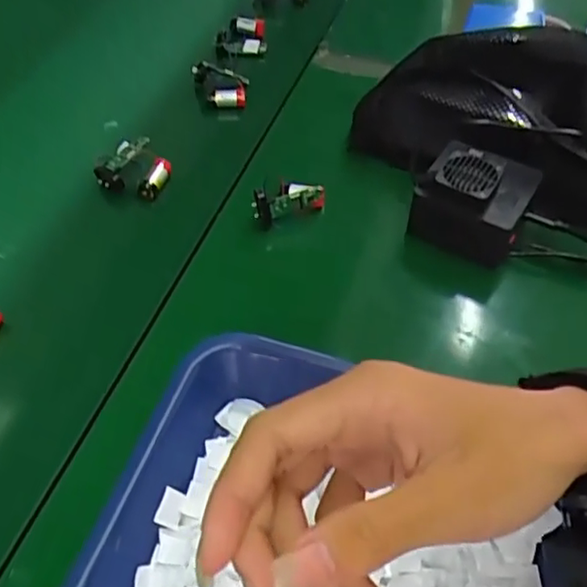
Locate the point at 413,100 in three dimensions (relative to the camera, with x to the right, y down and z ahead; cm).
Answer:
(10.0, -16.2, 51.3)

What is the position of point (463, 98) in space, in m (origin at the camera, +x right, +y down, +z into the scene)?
(0.138, -0.158, 0.497)

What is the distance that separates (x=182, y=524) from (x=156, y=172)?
28.9 cm

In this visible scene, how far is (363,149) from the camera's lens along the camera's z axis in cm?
53.4

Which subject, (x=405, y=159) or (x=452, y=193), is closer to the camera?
(x=452, y=193)

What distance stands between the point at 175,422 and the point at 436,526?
21.1cm

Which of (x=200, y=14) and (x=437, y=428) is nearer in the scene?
(x=437, y=428)

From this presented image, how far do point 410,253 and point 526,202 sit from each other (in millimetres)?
94

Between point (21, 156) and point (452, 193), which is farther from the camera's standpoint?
point (21, 156)

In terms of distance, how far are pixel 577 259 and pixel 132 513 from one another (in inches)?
13.93

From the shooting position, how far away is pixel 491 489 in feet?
0.650

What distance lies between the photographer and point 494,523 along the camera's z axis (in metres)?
0.197

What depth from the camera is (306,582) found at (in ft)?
0.587

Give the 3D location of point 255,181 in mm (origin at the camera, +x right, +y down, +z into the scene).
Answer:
(-35, -104, 564)

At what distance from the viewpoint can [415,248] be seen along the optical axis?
487 millimetres

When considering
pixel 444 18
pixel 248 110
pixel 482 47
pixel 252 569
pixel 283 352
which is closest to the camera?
pixel 252 569

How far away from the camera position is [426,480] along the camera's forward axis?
19.5 centimetres

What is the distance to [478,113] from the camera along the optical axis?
501mm

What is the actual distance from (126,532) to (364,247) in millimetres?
324

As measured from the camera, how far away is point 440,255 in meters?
0.479

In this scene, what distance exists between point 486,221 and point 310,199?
0.444ft

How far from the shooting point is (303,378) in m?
0.381

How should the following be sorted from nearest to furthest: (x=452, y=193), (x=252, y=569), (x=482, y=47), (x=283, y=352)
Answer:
(x=252, y=569), (x=283, y=352), (x=452, y=193), (x=482, y=47)
